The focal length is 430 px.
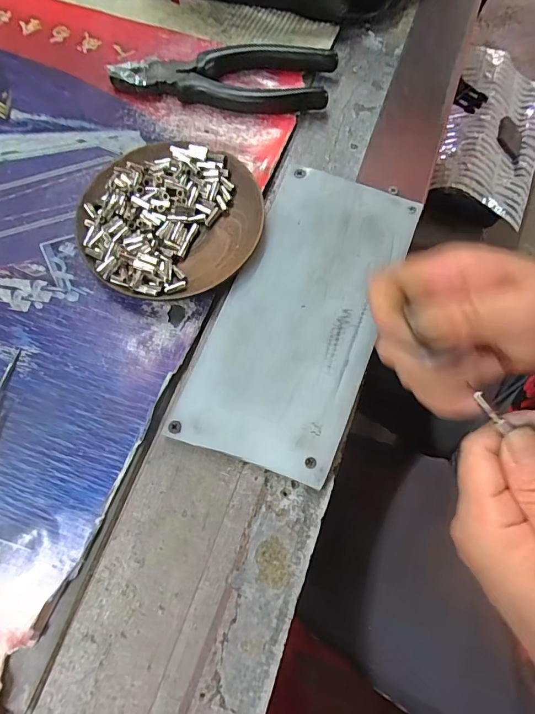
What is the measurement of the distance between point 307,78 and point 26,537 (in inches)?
14.34

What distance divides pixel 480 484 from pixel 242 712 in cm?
15.5

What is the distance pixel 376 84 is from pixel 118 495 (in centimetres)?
34.4

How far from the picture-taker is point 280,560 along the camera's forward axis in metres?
0.226

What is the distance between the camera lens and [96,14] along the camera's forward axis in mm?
350

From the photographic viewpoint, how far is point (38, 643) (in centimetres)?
21.0

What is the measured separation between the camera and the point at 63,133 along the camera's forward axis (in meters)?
0.313

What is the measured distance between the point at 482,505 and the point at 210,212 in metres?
0.229

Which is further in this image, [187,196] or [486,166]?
[486,166]

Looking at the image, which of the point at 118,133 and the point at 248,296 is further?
the point at 118,133

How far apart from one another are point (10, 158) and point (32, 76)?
2.99 inches

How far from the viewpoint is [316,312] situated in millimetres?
263

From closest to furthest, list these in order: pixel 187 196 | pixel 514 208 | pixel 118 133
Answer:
pixel 187 196 < pixel 118 133 < pixel 514 208

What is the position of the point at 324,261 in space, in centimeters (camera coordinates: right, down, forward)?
(3.7, -6.1, 27.5)

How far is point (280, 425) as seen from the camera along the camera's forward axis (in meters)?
0.239

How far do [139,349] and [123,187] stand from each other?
0.351 feet

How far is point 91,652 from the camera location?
211mm

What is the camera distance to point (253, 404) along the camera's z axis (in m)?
0.242

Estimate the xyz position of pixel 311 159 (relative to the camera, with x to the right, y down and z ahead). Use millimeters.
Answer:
(32, -142, 308)

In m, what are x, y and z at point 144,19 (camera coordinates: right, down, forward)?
(-0.101, -0.277, 0.351)

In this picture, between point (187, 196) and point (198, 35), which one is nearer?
point (187, 196)

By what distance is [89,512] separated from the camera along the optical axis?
22.8 centimetres

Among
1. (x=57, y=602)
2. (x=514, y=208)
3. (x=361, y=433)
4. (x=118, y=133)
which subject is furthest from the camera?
(x=514, y=208)
